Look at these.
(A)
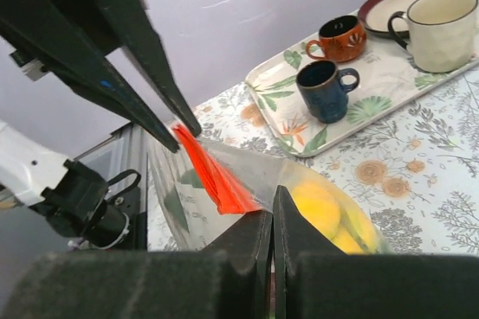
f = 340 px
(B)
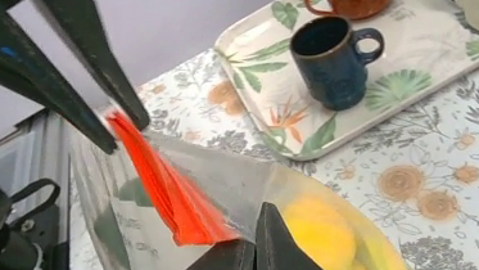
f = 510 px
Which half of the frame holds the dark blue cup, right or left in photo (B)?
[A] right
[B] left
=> [A] right
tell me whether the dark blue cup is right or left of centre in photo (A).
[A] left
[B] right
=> [B] right
